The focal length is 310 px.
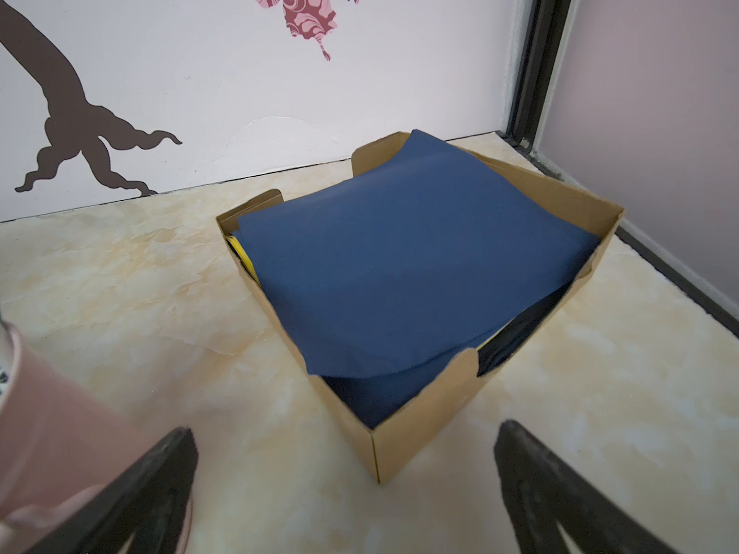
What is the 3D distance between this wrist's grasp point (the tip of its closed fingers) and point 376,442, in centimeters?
3.6

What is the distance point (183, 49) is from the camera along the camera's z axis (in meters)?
0.356

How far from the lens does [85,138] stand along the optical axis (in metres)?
0.392

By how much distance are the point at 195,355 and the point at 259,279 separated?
79mm

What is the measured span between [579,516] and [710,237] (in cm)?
32.2

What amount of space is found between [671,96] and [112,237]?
57.3cm

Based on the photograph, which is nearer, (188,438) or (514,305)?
(188,438)

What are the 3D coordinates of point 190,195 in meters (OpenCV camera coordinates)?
(-0.241, -0.102, 0.394)

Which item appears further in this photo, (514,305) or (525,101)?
(525,101)

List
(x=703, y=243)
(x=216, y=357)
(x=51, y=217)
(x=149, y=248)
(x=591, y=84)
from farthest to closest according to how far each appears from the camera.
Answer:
1. (x=51, y=217)
2. (x=591, y=84)
3. (x=149, y=248)
4. (x=703, y=243)
5. (x=216, y=357)

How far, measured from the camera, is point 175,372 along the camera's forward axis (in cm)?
21.5

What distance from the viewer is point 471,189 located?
239mm

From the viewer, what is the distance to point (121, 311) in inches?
10.20

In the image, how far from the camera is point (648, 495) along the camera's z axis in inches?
6.13

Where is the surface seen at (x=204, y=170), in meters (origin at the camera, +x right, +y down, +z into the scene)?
(-0.250, -0.151, 0.444)

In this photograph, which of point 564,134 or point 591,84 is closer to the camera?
point 591,84

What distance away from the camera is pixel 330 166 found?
0.413 m

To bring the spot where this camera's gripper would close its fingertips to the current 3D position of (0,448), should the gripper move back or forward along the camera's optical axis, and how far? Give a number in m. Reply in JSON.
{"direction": "back", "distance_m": 0.020}

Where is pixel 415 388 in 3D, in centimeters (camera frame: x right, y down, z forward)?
(2.2, 5.1, 15.9)

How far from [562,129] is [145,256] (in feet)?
1.707

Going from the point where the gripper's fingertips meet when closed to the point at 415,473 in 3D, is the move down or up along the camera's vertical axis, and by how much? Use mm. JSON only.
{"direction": "down", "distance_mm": 47}

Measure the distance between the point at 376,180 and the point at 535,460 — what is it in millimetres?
201

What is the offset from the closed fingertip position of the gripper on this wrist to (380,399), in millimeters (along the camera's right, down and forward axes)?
(14, 9, 57)

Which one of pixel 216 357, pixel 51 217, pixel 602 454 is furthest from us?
pixel 51 217

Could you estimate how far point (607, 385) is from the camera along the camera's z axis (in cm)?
19.0

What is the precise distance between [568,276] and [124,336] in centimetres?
32.7

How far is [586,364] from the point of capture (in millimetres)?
199
